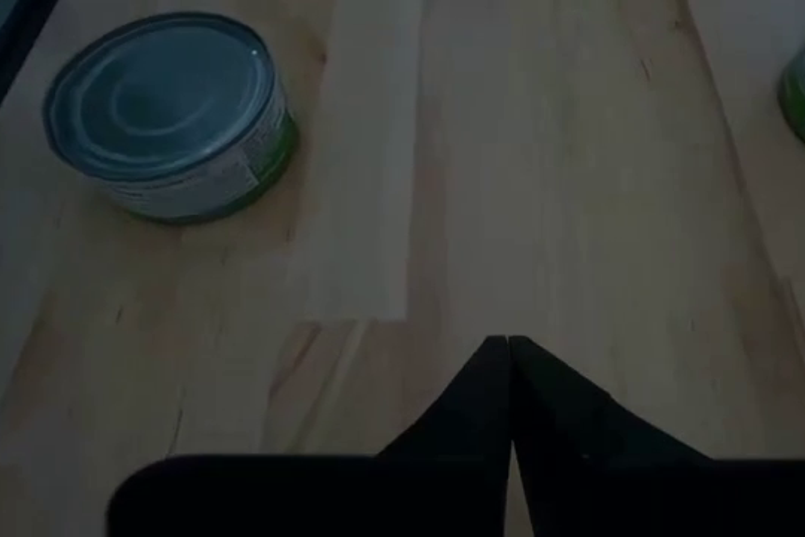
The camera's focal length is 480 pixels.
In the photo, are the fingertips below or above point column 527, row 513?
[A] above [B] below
[A]
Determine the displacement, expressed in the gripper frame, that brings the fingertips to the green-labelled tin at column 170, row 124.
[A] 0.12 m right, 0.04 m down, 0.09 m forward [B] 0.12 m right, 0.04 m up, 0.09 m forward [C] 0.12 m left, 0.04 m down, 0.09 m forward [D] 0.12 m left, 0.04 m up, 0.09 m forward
[D]
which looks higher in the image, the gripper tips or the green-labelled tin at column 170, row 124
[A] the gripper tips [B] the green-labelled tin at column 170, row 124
[B]
